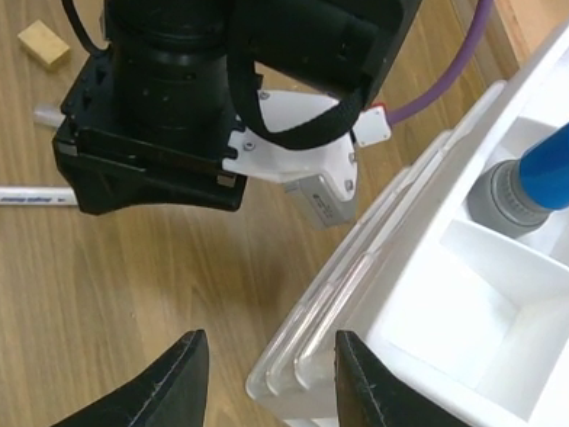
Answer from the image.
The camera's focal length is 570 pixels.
Starting at the white marker at x=42, y=196 in the picture, would you move down or up to reach the tan eraser cube at x=42, y=44?
Options: down | up
up
Moving forward 130 mm, would the gripper's fingertips go farther than the tan eraser cube at x=42, y=44?
Options: No | Yes
No
The gripper should back off from the white marker at x=42, y=196; which way should it move sideways?
Options: right | left
right
Would the fingertips go beyond being level with the white marker at x=42, y=196 if the gripper moved 90 mm the way it points?
Options: No | Yes
No
Are my jaws positioned on the left of the tan eraser cube at x=42, y=44?
Options: No | Yes
No
